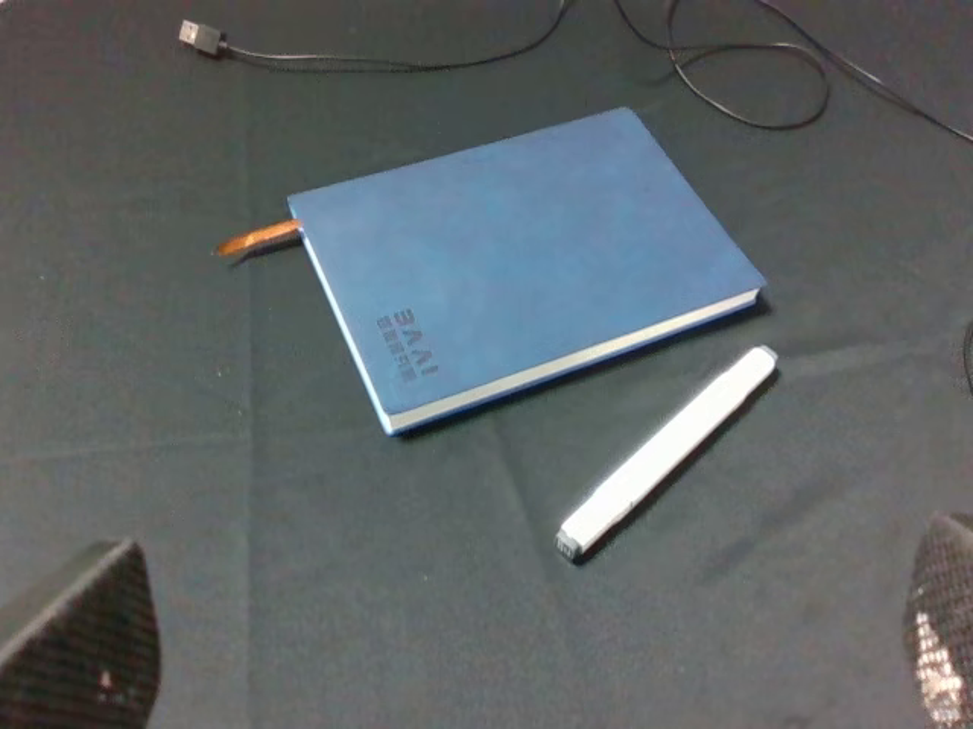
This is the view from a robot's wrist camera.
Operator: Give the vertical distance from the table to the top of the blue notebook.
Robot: Approximately 22 mm
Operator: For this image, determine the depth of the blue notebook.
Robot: Approximately 462 mm
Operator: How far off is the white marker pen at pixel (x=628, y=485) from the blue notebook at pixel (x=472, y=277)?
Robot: Approximately 131 mm
